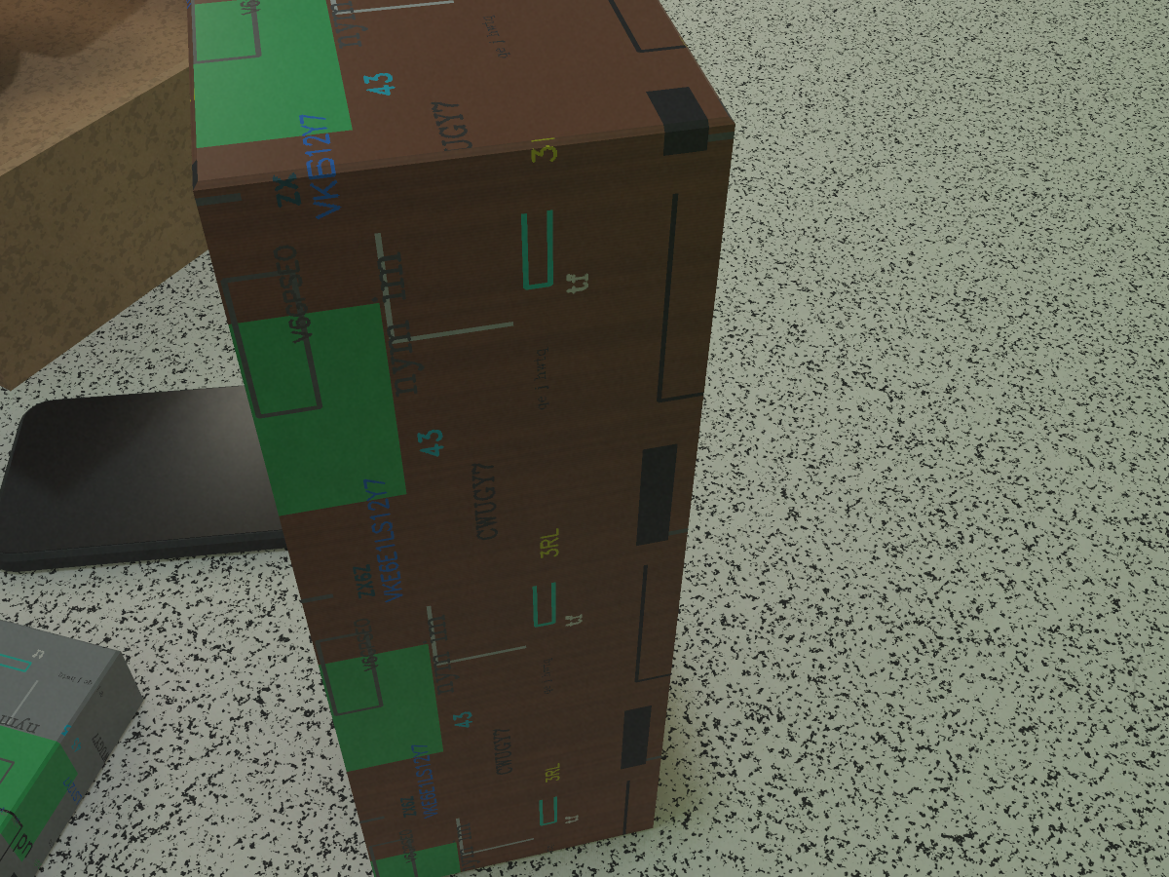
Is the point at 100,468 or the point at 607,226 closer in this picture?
the point at 607,226

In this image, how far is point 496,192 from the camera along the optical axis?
0.529 ft

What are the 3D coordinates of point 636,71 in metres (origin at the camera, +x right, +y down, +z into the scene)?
(0.007, -0.052, 0.171)

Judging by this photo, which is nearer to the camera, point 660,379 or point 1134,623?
point 660,379

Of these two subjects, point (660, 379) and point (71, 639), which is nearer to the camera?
point (660, 379)

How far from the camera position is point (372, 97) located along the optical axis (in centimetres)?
16.5

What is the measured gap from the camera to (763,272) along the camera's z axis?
1.568 ft

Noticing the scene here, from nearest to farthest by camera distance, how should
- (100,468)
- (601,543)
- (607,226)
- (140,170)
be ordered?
(607,226) → (601,543) → (100,468) → (140,170)

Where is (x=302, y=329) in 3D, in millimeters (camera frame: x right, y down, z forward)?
(-40, -15, 170)

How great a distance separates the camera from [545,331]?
0.18 metres

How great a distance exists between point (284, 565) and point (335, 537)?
17.9 centimetres

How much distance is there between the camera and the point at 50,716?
1.000ft

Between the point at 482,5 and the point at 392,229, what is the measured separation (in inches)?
1.81

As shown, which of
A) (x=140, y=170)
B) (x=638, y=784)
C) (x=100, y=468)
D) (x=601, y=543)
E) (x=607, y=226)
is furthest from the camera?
(x=140, y=170)

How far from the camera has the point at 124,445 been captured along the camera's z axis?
1.298 ft

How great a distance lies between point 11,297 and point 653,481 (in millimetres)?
293

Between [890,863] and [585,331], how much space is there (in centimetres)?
19.4

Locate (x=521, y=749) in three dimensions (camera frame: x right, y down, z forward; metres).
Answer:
(-0.014, 0.070, 0.268)

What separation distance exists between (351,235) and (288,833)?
0.20 meters

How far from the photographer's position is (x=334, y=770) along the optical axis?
324 mm

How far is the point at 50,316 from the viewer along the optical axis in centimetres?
42.7

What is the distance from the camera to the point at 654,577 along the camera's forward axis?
233 millimetres

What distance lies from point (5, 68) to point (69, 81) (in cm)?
3.6
